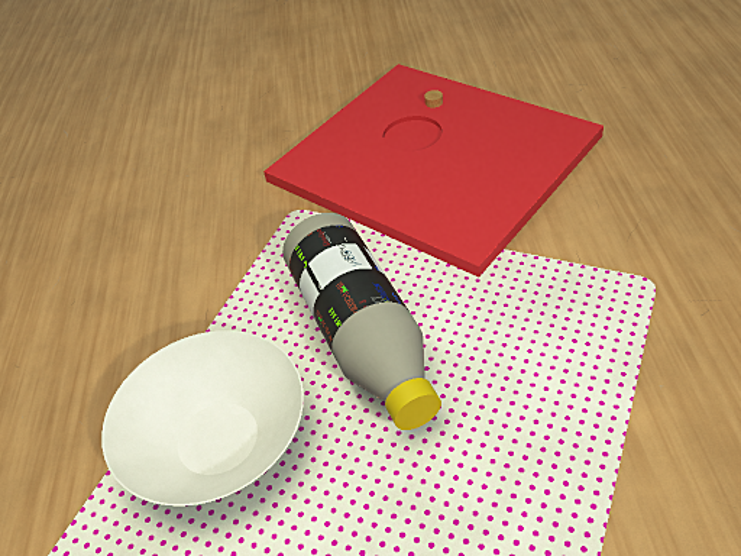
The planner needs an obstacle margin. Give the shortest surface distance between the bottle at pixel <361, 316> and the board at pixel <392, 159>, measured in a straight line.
3.2 cm

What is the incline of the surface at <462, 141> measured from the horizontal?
0 deg

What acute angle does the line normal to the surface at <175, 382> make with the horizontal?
48 deg

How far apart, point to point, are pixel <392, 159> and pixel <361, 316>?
21.2 cm

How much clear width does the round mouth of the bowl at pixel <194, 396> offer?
11.8 cm

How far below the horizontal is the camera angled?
46 deg

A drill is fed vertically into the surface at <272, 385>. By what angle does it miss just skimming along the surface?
48 deg

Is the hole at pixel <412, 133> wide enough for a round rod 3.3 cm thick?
yes

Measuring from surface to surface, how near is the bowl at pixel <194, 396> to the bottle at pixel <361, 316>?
2.5 cm

